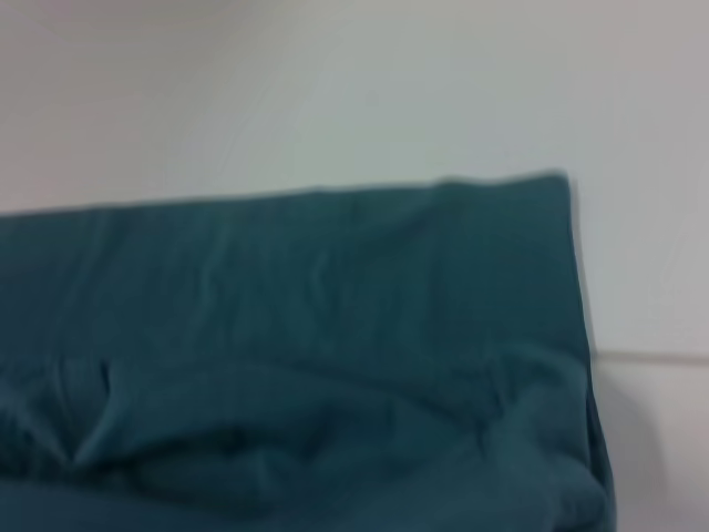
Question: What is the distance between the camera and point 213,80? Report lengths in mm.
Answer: ~649 millimeters.

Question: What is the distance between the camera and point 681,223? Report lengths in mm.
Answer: ~431 millimeters.

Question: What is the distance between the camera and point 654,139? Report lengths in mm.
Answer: ~488 millimeters.

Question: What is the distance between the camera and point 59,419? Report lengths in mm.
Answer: ~412 millimeters.

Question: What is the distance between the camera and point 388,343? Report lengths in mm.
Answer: ~405 millimeters.

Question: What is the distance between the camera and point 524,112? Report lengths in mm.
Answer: ~534 millimeters.

